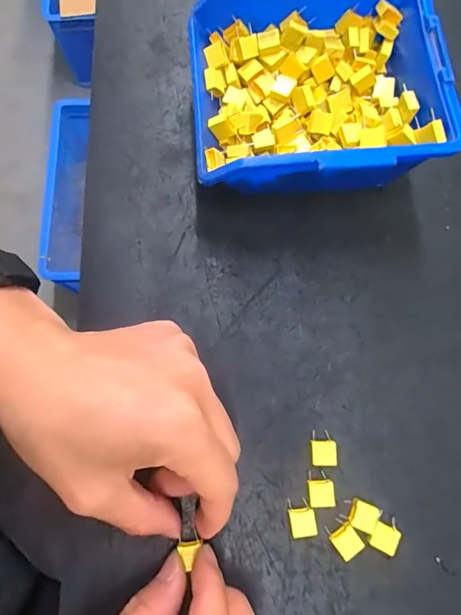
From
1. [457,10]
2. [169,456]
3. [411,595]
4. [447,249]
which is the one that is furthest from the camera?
[457,10]

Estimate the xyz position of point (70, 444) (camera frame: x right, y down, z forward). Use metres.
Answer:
(-0.066, 0.056, 0.167)

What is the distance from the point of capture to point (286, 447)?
9.24 inches

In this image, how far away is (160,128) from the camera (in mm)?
264

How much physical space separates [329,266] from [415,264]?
0.175ft

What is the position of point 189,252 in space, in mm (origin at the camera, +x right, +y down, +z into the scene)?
(-26, -35, 249)

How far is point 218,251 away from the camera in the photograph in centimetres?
25.2

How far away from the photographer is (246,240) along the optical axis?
0.255 m

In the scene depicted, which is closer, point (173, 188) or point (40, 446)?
point (40, 446)

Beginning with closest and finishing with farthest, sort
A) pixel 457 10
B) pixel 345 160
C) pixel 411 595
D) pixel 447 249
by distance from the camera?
1. pixel 345 160
2. pixel 411 595
3. pixel 447 249
4. pixel 457 10

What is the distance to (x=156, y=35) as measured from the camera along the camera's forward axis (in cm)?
27.7

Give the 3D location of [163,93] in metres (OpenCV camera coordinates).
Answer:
(-0.047, -0.148, 0.268)

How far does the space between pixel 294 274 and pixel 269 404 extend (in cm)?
8.0

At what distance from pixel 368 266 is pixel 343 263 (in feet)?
0.051

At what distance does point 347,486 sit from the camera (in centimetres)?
23.1

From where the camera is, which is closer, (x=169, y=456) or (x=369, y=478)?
(x=169, y=456)

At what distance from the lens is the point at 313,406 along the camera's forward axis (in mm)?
239

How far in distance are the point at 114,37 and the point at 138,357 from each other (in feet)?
0.795

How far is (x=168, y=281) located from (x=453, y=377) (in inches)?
6.94

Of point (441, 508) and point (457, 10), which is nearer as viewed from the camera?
point (441, 508)

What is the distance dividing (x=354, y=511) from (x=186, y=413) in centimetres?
11.9

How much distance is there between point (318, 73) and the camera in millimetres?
244

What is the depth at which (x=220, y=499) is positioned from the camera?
0.191 metres
